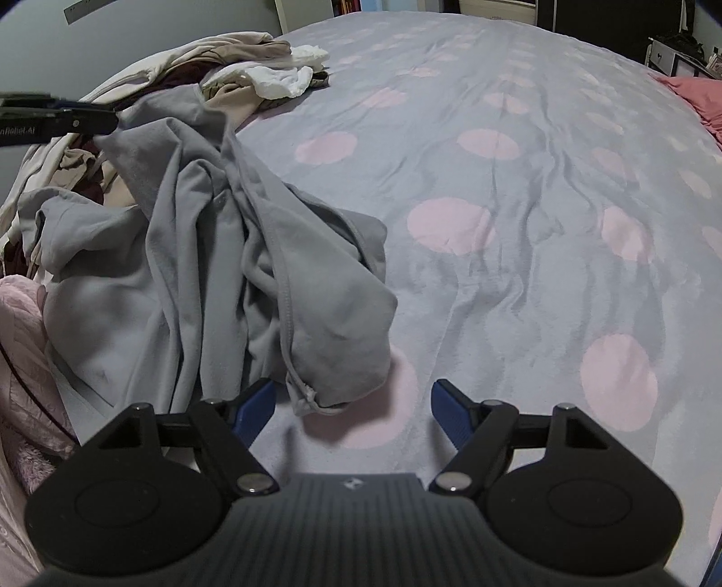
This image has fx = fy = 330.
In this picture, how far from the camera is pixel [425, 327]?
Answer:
about 20.8 centimetres
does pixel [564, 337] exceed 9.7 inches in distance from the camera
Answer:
no
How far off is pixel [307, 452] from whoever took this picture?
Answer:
about 17.5 centimetres
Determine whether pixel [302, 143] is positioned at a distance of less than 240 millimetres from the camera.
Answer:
no
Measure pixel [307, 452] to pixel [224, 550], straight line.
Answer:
about 14.5 centimetres
